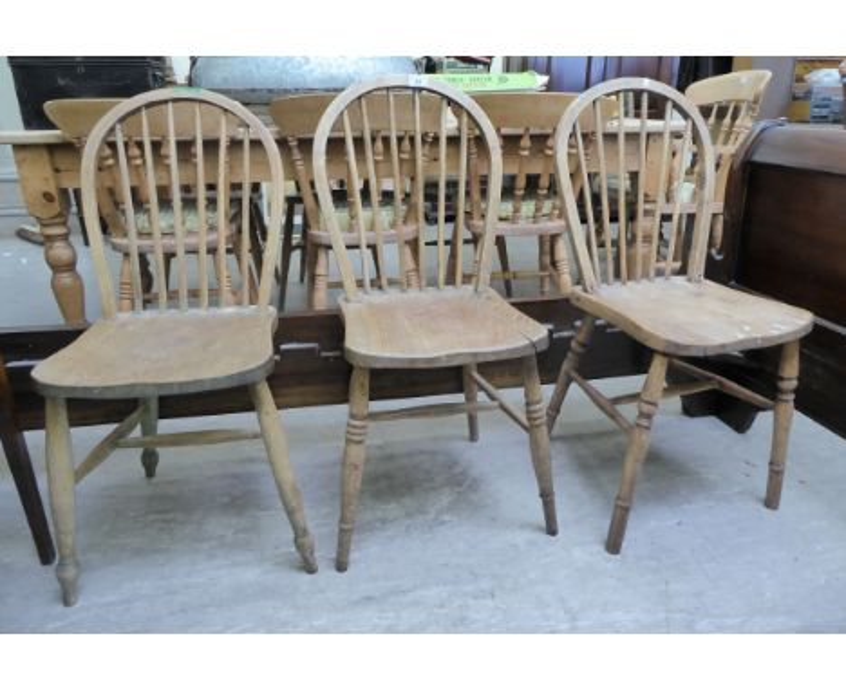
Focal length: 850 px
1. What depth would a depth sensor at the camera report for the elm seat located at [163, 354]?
1.42m
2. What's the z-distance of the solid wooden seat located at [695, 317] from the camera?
1.55m
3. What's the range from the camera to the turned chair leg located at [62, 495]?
1.39m
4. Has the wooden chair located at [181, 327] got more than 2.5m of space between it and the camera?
no
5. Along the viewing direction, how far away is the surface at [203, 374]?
1.34m
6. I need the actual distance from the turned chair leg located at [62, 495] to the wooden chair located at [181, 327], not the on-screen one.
0.36m
